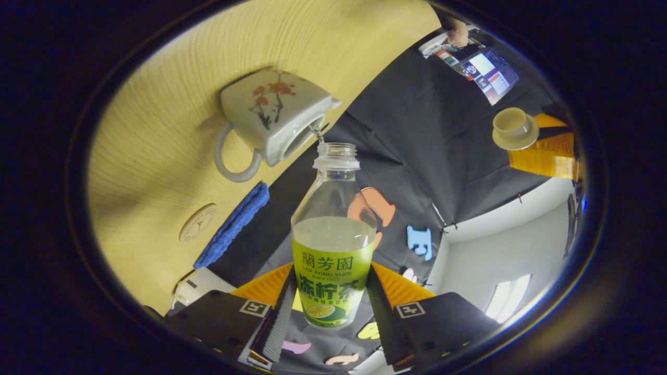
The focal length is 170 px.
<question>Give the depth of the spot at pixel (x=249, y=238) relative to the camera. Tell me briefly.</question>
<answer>576 mm, roughly.</answer>
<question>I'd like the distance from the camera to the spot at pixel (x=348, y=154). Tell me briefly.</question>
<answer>Estimated at 117 mm.</answer>
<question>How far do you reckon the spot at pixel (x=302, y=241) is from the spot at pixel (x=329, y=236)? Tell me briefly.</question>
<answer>roughly 19 mm</answer>
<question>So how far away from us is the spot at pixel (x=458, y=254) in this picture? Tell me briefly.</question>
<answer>The spot at pixel (x=458, y=254) sits about 1698 mm away.</answer>
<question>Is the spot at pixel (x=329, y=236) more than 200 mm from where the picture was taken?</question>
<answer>No.</answer>
